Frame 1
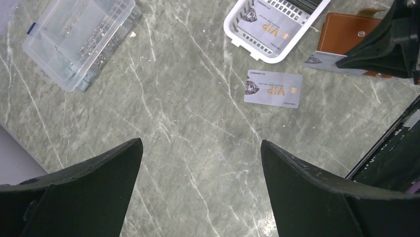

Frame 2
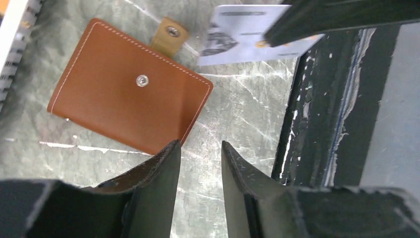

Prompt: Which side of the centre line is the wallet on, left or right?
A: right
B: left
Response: B: left

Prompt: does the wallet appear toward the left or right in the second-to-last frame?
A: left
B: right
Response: B: right

